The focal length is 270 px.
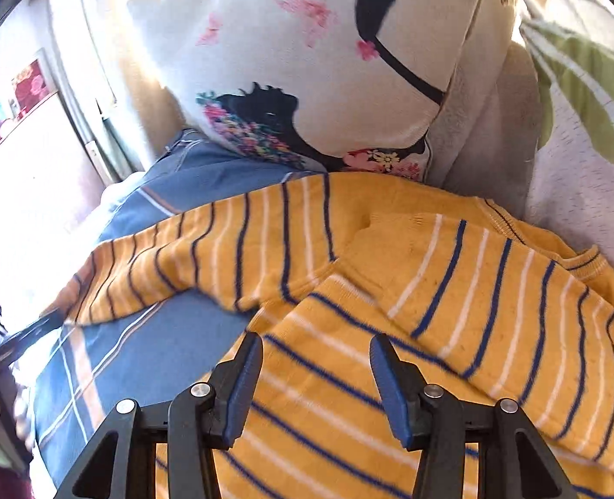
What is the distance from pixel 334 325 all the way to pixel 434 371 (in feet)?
0.224

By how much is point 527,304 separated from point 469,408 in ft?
0.413

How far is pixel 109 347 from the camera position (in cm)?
19.8

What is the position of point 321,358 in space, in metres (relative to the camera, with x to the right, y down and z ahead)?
(0.008, 0.066, 0.151)

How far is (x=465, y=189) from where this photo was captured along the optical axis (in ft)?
0.846

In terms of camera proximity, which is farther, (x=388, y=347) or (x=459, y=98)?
(x=459, y=98)

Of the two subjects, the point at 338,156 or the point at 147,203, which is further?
the point at 147,203

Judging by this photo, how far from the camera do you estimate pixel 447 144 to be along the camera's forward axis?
0.744 feet

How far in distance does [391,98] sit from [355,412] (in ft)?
0.672

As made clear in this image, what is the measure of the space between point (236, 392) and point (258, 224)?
7.45 inches

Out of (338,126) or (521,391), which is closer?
(521,391)

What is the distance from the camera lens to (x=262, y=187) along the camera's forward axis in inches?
11.24

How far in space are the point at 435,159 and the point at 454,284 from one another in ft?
0.492

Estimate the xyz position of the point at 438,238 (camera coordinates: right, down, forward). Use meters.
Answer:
(0.099, -0.010, 0.185)

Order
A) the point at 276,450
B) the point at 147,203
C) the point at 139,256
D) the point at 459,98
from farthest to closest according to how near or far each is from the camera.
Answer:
the point at 147,203
the point at 139,256
the point at 459,98
the point at 276,450

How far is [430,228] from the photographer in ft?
0.630

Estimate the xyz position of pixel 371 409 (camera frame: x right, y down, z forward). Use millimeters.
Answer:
(36, 89, 127)

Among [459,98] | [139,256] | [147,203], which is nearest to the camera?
[459,98]

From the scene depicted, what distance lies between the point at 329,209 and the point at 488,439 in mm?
216

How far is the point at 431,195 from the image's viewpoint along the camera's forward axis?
22.5 cm

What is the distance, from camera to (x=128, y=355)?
0.190 m

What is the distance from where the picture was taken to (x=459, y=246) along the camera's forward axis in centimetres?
17.6

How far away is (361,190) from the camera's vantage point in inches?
9.60
